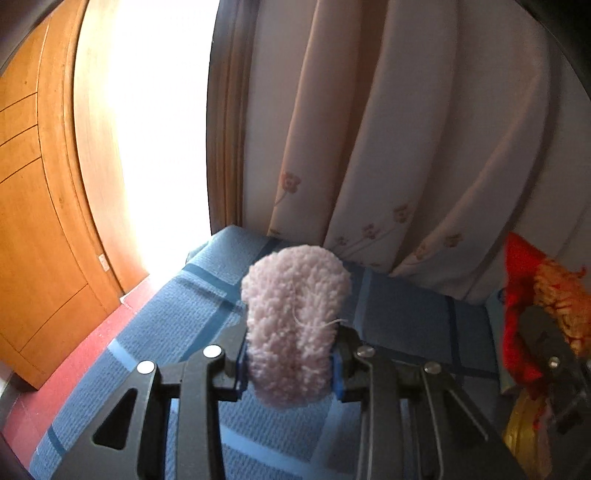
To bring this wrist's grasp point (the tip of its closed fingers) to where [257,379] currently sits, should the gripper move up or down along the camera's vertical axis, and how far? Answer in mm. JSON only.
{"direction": "down", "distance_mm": 18}

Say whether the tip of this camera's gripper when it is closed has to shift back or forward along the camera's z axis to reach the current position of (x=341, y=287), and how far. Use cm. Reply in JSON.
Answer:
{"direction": "back", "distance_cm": 2.6}

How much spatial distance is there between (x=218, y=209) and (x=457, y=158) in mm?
329

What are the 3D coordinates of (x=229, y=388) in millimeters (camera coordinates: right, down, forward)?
(-20, 47, 66)

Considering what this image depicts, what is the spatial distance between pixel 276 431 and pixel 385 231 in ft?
0.695

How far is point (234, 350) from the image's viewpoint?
0.082m

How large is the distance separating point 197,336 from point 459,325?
0.280 meters

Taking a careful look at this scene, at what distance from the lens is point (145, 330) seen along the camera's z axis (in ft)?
0.522

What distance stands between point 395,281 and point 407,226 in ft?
0.231

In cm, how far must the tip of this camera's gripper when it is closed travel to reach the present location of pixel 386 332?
12.0

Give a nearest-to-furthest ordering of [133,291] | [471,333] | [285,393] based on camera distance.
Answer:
[285,393] < [471,333] < [133,291]

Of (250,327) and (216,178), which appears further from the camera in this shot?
(216,178)

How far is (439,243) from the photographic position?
0.203m

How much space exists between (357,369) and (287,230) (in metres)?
0.204

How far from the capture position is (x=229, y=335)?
9.2cm

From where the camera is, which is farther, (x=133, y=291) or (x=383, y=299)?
(x=133, y=291)

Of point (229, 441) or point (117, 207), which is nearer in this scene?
point (229, 441)

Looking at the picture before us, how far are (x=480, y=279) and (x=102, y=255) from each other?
4.222 ft

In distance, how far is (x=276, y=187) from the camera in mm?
278

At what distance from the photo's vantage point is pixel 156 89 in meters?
0.499

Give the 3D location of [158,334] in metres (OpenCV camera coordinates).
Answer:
(-0.110, 0.069, 0.160)

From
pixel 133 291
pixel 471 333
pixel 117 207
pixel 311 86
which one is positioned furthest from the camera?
pixel 133 291

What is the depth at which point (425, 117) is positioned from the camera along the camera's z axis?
0.461 ft

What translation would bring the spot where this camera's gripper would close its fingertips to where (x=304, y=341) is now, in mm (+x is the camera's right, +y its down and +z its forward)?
(6, 3, -41)

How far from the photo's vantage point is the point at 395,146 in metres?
0.164

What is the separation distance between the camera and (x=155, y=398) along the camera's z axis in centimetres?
5.5

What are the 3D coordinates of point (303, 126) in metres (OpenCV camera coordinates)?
(0.013, -0.109, 0.176)
